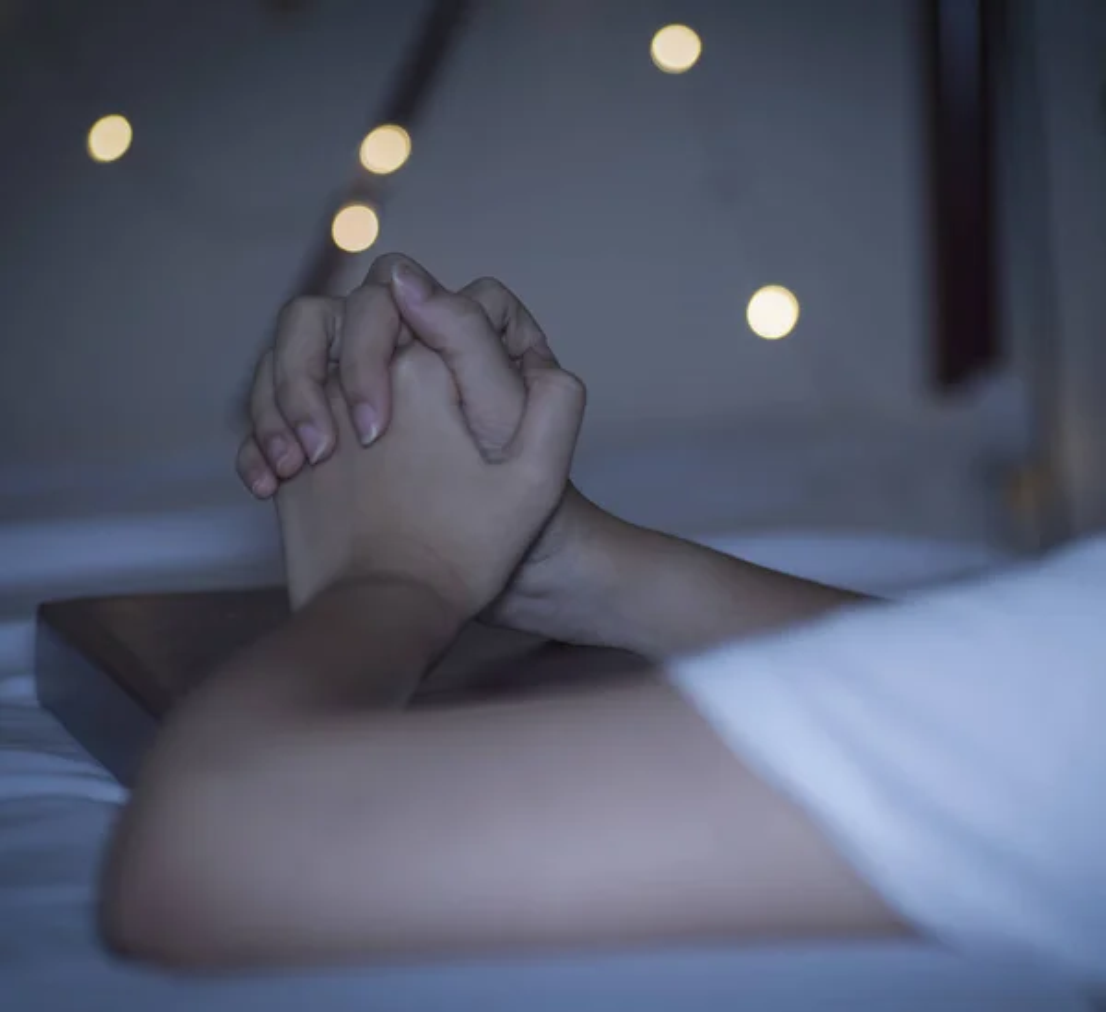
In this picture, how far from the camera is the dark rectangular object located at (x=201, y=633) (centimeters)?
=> 63.6 cm.
